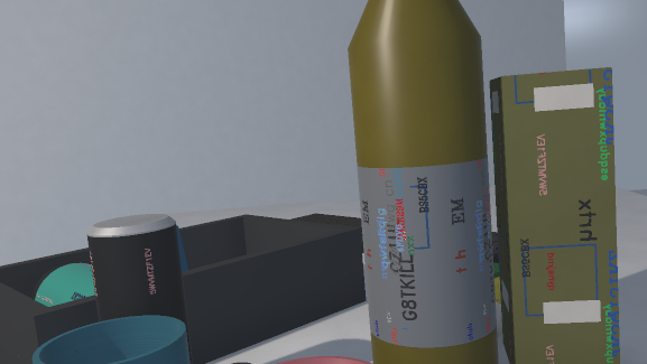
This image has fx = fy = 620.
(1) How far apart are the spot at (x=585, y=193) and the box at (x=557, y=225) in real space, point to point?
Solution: about 27 mm
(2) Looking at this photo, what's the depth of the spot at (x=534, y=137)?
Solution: about 382 mm
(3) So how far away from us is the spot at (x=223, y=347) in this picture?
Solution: about 511 mm
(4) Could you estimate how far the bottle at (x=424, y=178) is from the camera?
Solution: about 371 mm
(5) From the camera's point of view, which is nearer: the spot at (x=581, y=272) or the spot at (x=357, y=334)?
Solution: the spot at (x=581, y=272)
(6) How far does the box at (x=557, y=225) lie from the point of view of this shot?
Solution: about 386 mm
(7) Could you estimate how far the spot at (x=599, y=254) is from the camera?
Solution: about 384 mm
